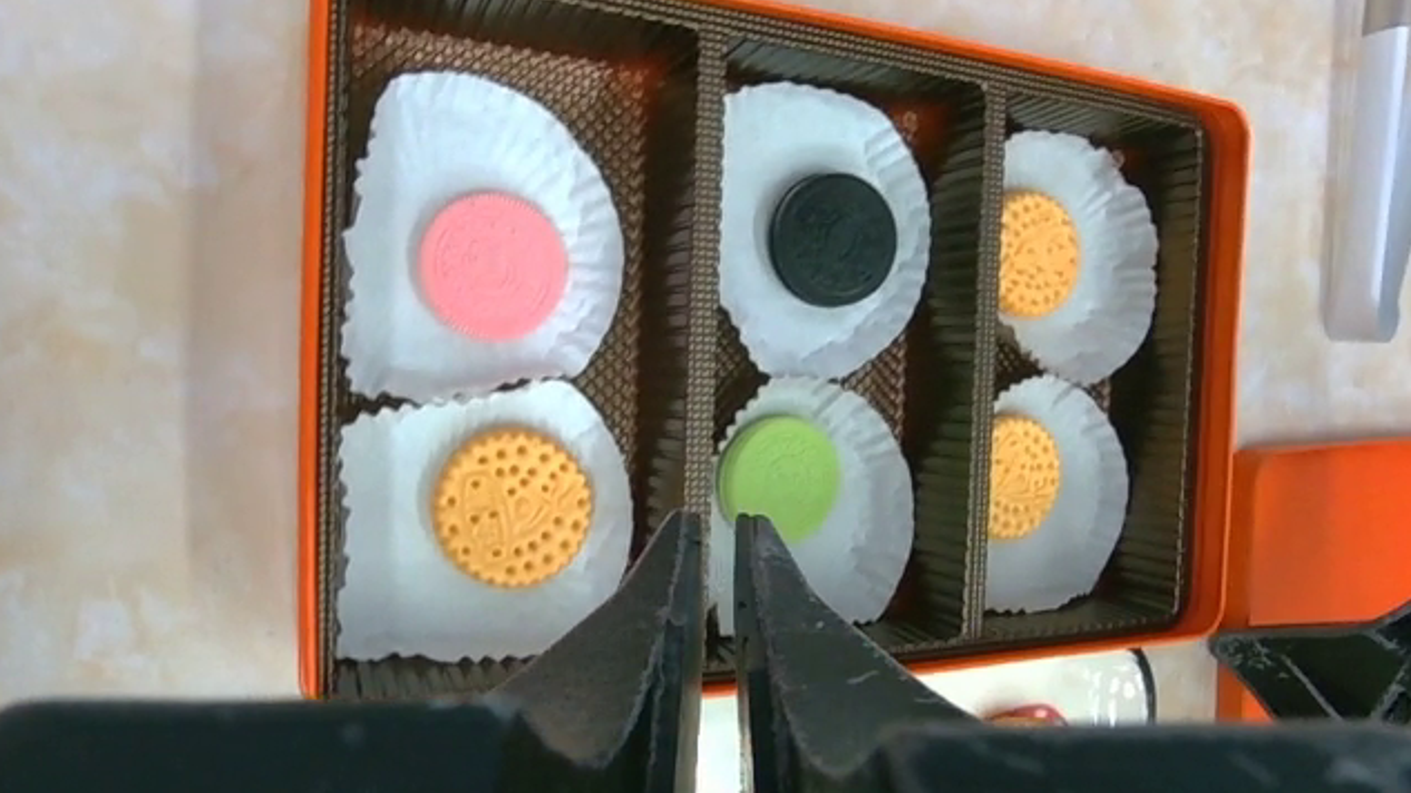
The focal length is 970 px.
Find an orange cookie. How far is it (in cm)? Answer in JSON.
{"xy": [516, 486], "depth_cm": 29.2}
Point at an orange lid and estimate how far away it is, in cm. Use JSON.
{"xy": [1360, 515], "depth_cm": 48.4}
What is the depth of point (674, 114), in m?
0.291
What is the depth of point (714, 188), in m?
0.281
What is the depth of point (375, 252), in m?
0.279
